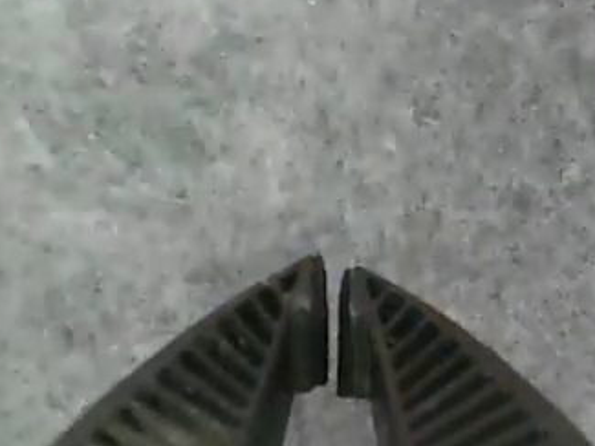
- How far into the scene is pixel x=224, y=189, counting from the camera, in mm? A rough figure will do. Leave out the unit.
= 135
- So is pixel x=132, y=247 further from the camera than 70 millimeters, would you say?
= yes
- Guess how far pixel x=352, y=17 is from the lens. Measure in mm. A rough figure will do. Leave out the unit.
= 138
- Tell me how far into the scene pixel x=253, y=203 sits, measured from the camera. Measure in mm. A rough figure will do. Leave out the unit.
= 135
